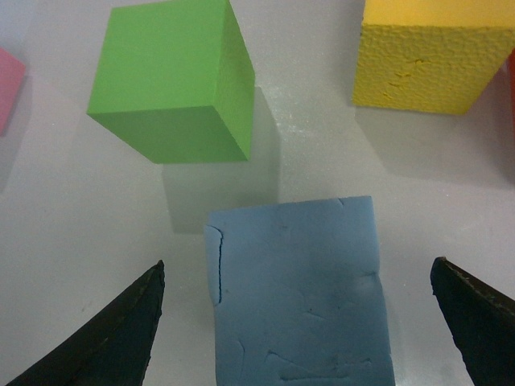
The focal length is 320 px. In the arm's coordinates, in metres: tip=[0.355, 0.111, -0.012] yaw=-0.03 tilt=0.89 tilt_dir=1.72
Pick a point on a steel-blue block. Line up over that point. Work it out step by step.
Steel-blue block: pixel (298, 290)
Where the gripper would land: (286, 271)
Error right in the image ~ 0.003 m
Error up in the image ~ -0.007 m
Image right, in the arm's axes = (cos(yaw), sin(yaw)) = (cos(-0.03), sin(-0.03)) = (1.000, -0.030)
Image up, in the arm's axes = (-sin(yaw), cos(yaw)) = (0.030, 1.000)
Move = error right * image right + error up * image up = 0.003 * (1.000, -0.030) + (-0.007) * (0.030, 1.000) = (0.003, -0.007) m
Target = tip + move = (0.355, 0.111) + (0.003, -0.007) = (0.358, 0.104) m
Length of the move = sqrt(0.003**2 + (-0.007)**2) = 0.008 m
Lined up before the move (within 0.02 m)? 0.008 < 0.02, so yes
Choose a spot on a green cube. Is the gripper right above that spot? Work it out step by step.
Green cube: pixel (173, 80)
Where the gripper would land: (286, 271)
Error right in the image ~ -0.047 m
Error up in the image ~ 0.082 m
Image right, in the arm's axes = (cos(yaw), sin(yaw)) = (cos(-0.03), sin(-0.03)) = (1.000, -0.030)
Image up, in the arm's axes = (-sin(yaw), cos(yaw)) = (0.030, 1.000)
Move = error right * image right + error up * image up = -0.047 * (1.000, -0.030) + 0.082 * (0.030, 1.000) = (-0.045, 0.083) m
Target = tip + move = (0.355, 0.111) + (-0.045, 0.083) = (0.310, 0.194) m
Length of the move = sqrt((-0.045)**2 + 0.083**2) = 0.094 m
Lined up (within 0.02 m)? 0.094 >= 0.02, so no
